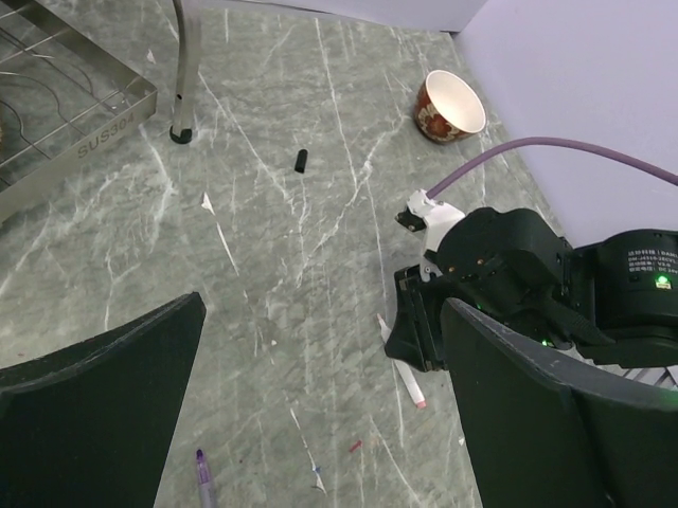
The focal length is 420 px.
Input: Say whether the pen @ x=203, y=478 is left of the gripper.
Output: Yes
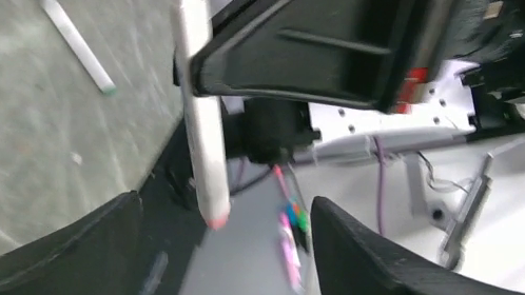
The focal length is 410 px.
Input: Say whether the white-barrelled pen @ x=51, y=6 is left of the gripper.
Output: Yes
